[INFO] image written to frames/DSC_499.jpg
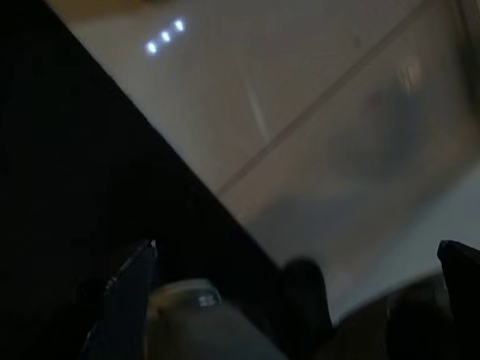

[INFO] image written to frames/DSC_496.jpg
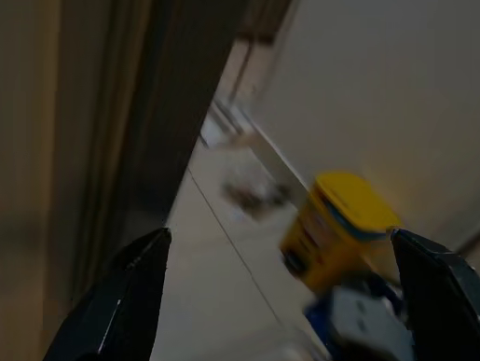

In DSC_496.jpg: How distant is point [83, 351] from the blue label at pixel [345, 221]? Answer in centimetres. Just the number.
84.9

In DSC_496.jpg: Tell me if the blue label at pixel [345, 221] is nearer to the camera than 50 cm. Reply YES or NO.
NO

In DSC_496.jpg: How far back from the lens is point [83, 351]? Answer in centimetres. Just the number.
6.6

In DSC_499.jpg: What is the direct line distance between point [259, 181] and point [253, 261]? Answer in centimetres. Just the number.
11.0

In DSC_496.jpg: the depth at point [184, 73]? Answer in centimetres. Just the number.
9.1

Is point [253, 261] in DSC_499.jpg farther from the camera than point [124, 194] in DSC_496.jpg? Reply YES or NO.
YES

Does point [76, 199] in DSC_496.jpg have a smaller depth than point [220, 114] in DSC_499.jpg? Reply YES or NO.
YES

